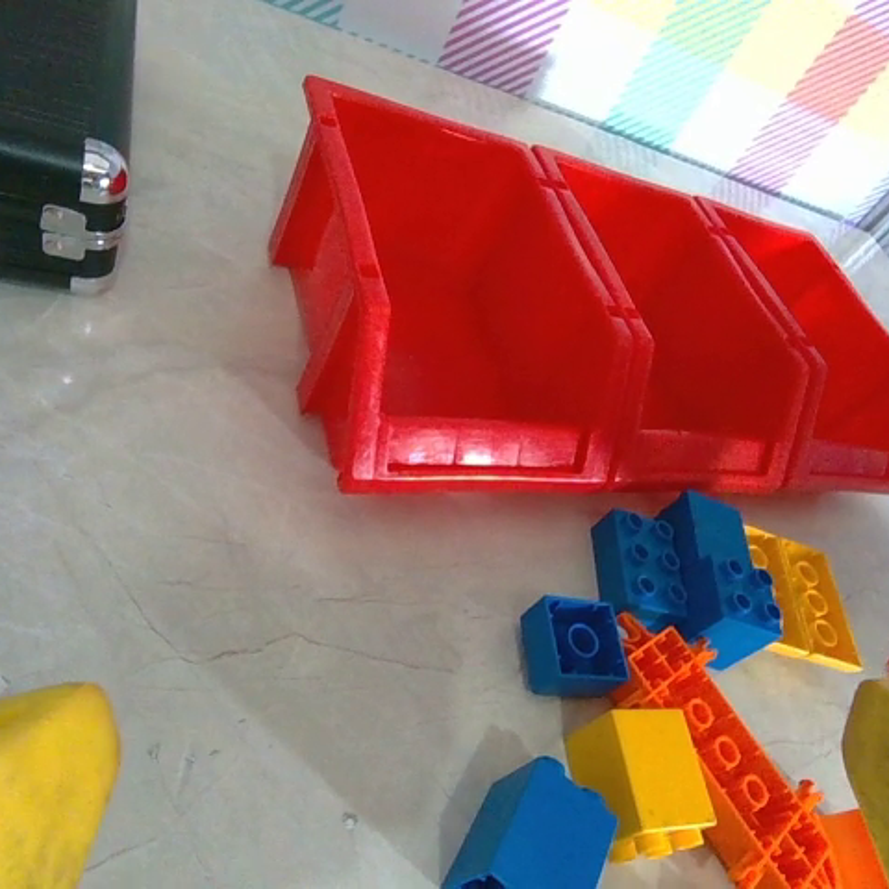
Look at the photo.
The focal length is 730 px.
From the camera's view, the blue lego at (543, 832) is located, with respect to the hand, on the right.
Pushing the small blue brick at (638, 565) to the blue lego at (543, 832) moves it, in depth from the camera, closer
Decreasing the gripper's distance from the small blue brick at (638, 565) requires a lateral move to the right.
